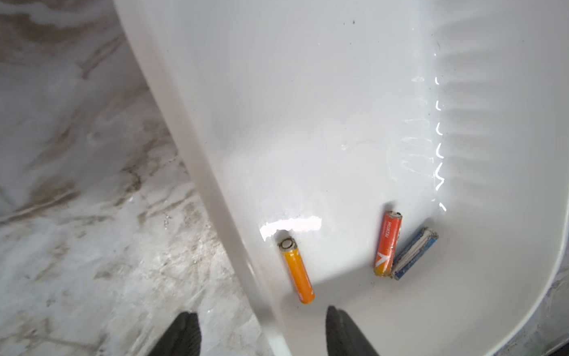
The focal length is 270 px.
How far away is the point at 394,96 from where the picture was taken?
0.538 feet

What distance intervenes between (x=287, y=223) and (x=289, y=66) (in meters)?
0.081

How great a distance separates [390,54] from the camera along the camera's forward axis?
0.508ft

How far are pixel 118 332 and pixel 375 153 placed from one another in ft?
0.568

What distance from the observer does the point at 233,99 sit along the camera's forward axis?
12.8 cm

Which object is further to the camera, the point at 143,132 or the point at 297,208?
the point at 297,208

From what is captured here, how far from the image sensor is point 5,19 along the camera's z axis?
0.089 metres

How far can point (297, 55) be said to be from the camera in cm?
13.4

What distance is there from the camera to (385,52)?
0.153m

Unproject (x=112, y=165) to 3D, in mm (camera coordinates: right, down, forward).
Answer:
(-77, -5, 117)

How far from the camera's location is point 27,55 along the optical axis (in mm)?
94

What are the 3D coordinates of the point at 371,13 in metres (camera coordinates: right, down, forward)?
(0.044, -0.080, 0.143)

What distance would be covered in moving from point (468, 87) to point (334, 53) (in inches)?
3.26

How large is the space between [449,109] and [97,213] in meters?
0.203

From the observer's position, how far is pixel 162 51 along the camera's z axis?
0.365 feet

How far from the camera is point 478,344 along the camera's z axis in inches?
6.66

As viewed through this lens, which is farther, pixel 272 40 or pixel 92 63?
pixel 272 40

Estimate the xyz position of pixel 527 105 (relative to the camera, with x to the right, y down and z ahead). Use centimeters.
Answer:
(12.2, -3.5, 14.7)

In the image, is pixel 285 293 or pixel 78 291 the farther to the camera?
pixel 285 293

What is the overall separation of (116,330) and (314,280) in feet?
0.384

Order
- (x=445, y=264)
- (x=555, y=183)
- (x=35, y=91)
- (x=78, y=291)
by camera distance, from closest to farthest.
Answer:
1. (x=35, y=91)
2. (x=78, y=291)
3. (x=555, y=183)
4. (x=445, y=264)

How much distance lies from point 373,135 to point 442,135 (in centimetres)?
5.2

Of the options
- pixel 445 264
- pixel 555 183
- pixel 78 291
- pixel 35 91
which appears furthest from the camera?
pixel 445 264
